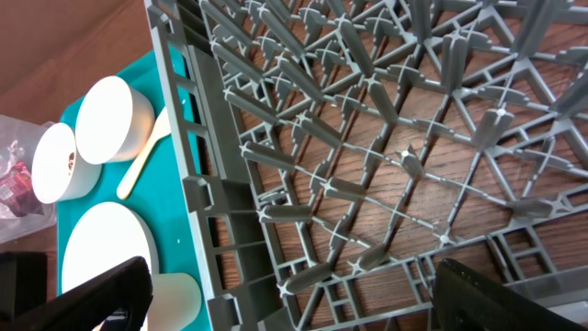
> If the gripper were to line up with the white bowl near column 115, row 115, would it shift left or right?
Left
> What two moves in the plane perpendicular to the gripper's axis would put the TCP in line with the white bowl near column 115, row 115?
Left by 232 mm / down by 31 mm
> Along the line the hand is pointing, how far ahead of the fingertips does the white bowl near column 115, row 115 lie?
304 mm
